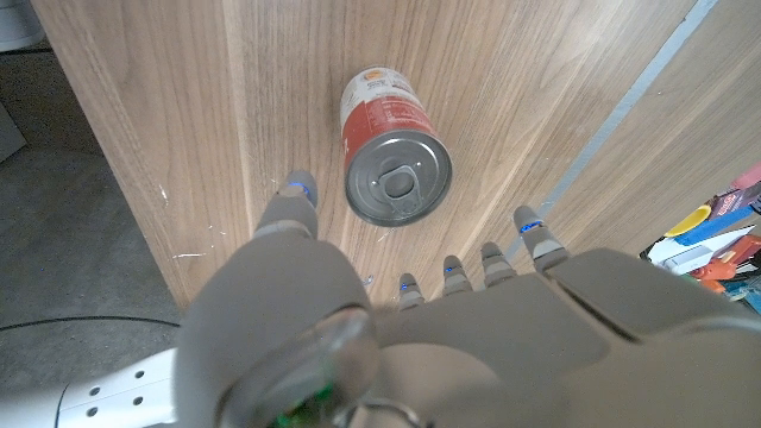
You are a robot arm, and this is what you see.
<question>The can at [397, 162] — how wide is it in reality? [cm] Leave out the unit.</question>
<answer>5.7</answer>
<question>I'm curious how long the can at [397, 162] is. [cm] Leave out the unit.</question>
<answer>10.6</answer>
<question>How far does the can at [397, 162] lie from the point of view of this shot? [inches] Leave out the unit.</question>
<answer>6.1</answer>
